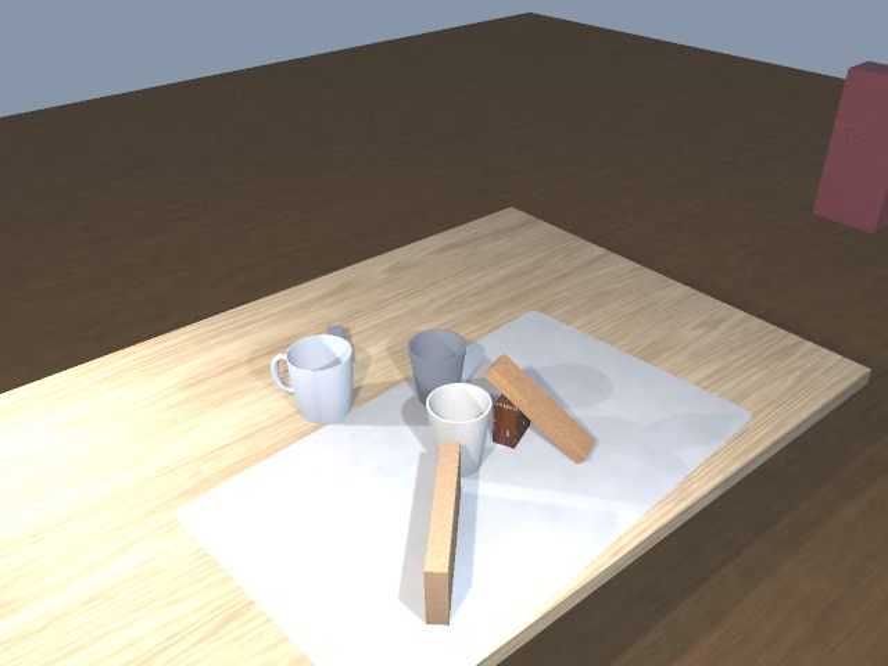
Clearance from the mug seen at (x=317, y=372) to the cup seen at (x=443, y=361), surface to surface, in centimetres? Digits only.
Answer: 7.8
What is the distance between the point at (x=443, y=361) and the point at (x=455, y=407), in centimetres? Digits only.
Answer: 7.6
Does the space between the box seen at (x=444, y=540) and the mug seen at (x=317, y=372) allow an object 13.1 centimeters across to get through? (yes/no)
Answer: yes
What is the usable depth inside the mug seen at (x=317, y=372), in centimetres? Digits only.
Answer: 9.2
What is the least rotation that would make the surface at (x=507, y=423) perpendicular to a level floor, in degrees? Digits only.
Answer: 0
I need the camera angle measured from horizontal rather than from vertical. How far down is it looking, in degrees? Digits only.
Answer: 33
